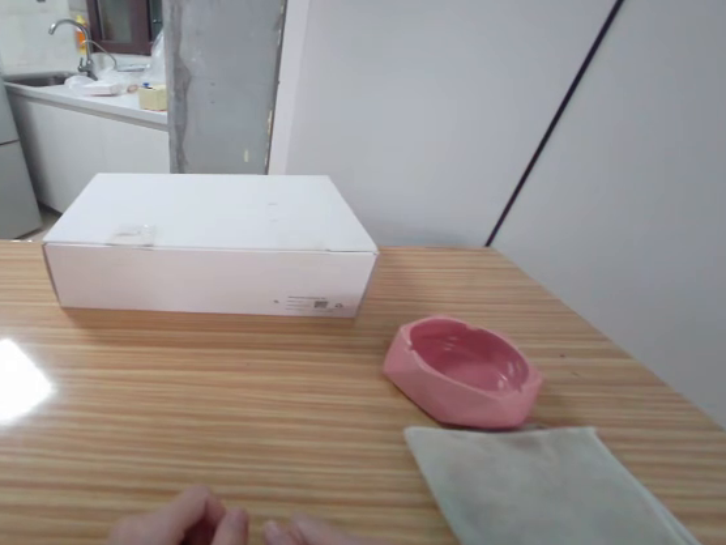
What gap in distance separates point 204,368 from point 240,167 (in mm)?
511

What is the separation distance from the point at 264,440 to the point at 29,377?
225 millimetres

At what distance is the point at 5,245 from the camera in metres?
0.478

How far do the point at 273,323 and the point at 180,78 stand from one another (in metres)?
0.617

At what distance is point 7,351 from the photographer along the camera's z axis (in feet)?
1.178

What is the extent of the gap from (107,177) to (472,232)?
0.575 metres

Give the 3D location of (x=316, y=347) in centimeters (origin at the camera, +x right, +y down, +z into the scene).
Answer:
(-5.2, 10.4, 48.9)

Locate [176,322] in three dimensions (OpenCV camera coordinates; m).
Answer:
(-0.202, 0.083, 0.459)

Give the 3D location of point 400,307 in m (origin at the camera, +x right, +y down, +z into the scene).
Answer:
(0.037, 0.051, 0.587)

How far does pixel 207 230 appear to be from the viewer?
1.373ft

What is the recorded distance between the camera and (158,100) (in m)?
0.838

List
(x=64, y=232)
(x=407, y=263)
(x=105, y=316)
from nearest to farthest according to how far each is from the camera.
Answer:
1. (x=64, y=232)
2. (x=105, y=316)
3. (x=407, y=263)

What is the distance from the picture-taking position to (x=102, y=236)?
371mm

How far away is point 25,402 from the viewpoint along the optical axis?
0.333 metres

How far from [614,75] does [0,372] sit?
2.525 ft

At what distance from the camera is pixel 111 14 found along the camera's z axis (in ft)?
4.583

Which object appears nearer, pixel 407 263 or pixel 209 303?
pixel 209 303

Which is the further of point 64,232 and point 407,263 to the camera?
point 407,263

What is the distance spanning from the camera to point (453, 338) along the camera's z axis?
49.3cm

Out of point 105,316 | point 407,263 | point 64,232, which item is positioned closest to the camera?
point 64,232

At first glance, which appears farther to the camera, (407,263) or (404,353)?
(407,263)

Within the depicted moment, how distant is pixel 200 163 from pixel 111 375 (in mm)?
593

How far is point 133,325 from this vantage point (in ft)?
1.425
